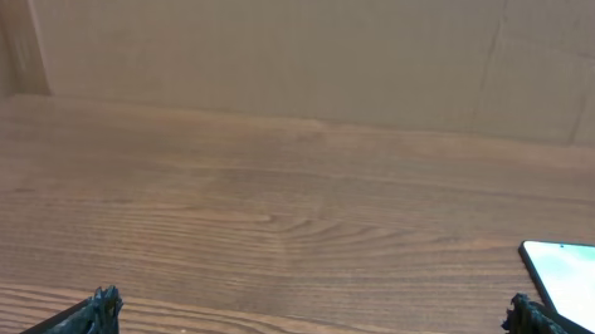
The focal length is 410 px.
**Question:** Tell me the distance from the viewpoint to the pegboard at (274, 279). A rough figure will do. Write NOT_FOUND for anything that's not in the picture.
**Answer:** NOT_FOUND

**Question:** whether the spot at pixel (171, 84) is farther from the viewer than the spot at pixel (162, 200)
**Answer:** yes

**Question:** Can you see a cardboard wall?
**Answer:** yes

